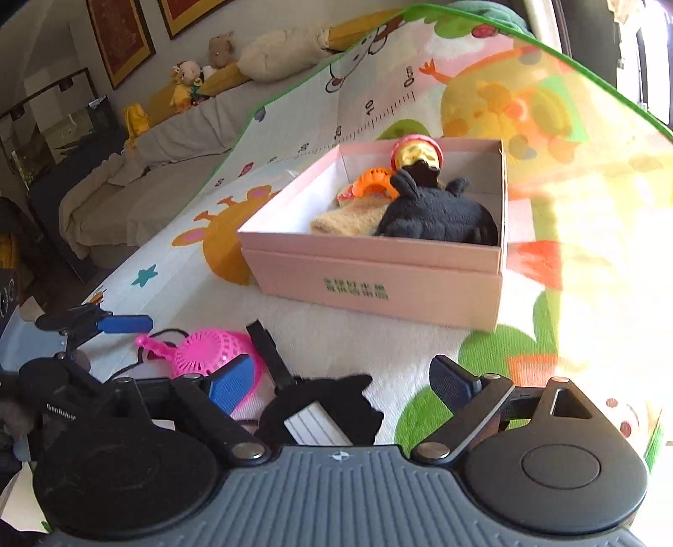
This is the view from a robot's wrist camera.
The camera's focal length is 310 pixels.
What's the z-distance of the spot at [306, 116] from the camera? 68.4 centimeters.
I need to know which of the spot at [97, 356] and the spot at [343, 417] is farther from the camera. The spot at [97, 356].
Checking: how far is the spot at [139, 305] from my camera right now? 33.0 centimeters.
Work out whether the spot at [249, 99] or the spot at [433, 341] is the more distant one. The spot at [249, 99].
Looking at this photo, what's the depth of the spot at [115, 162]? 166.3 centimeters.
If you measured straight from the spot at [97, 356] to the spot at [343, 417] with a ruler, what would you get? 29.9 centimeters.
